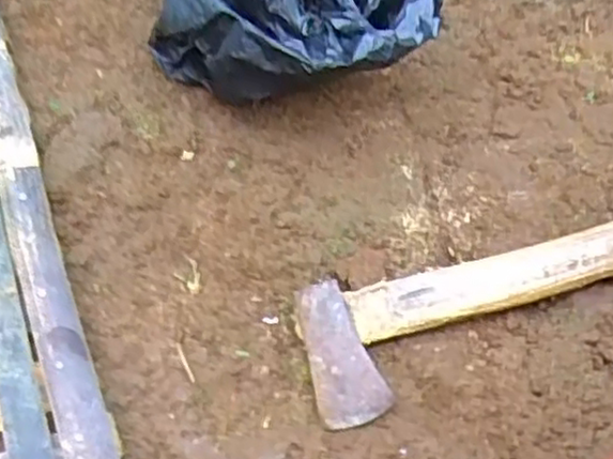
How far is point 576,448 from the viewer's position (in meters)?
0.472

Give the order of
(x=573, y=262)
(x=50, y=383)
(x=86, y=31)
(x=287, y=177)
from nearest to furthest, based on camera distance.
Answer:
(x=50, y=383), (x=573, y=262), (x=287, y=177), (x=86, y=31)

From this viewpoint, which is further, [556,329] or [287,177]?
[287,177]

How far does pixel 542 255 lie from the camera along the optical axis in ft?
1.689

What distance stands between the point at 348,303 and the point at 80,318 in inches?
6.77

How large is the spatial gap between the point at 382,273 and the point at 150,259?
6.26 inches

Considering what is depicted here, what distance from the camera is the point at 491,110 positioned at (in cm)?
61.3

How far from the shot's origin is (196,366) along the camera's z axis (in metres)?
0.494

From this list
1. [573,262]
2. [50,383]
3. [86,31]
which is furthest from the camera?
[86,31]

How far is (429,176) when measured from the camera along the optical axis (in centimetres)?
57.7

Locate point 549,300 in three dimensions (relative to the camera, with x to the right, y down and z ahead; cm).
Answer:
(16.2, 4.7, 52.0)

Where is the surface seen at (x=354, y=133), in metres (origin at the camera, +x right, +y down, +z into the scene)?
(0.037, -0.074, 0.601)

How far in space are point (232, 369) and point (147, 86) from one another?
25.4 centimetres

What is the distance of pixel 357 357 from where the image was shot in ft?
1.597

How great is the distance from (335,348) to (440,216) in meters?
0.133

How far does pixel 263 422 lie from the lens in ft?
1.563

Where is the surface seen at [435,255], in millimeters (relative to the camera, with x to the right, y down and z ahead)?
(90, 18, 543)

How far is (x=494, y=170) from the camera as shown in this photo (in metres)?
0.576

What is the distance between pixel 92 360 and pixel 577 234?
0.327m

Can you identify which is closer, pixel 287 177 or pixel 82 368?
pixel 82 368

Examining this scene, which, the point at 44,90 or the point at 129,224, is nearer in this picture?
the point at 129,224

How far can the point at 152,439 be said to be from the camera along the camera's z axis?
18.45 inches

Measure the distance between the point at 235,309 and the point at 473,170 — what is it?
0.203 meters
